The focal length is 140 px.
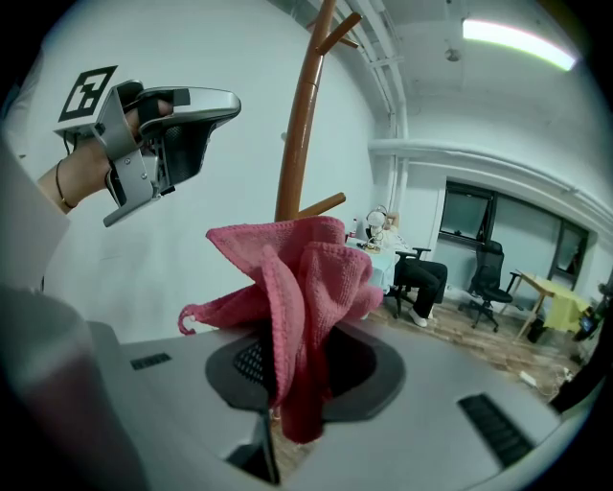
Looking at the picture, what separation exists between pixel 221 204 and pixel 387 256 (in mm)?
1128

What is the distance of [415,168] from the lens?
1.608 meters

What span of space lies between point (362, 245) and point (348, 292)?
3.747 ft

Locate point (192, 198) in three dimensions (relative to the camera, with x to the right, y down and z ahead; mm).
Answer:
(-450, -179, 470)

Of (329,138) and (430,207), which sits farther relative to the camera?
(430,207)

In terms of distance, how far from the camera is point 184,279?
49.9 centimetres

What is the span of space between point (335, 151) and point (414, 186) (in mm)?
1396

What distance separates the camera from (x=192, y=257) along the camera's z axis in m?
0.518

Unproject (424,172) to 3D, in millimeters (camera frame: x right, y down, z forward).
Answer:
(1651, -999, 1540)

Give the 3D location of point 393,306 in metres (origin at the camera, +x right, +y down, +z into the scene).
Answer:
(0.998, 0.712, 1.426)

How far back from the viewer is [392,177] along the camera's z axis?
5.634 feet

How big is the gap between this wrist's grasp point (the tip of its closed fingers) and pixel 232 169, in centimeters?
68.4

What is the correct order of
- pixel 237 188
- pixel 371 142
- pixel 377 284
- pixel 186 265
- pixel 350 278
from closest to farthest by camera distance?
pixel 350 278 < pixel 186 265 < pixel 237 188 < pixel 377 284 < pixel 371 142

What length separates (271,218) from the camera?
31.50 inches

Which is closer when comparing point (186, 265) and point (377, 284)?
point (186, 265)

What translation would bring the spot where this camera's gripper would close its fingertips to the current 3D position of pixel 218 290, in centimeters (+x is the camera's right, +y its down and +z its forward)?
(-42.6, 17.6, 52.9)

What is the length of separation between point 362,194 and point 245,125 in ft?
5.283

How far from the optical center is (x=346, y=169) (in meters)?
1.311

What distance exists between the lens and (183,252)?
0.483 m

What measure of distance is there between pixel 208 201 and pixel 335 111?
4.118ft

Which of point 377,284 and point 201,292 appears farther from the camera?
point 377,284

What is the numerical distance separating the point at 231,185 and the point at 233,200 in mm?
71

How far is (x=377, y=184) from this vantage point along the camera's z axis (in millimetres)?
1974

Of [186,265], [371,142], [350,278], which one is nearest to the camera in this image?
[350,278]

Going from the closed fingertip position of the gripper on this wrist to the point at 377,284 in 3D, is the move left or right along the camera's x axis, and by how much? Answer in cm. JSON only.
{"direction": "right", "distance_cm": 44.1}

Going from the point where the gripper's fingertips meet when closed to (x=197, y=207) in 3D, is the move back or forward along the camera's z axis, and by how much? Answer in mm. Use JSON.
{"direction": "forward", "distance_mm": 390}

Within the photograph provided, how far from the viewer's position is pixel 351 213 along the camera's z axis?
5.389 feet
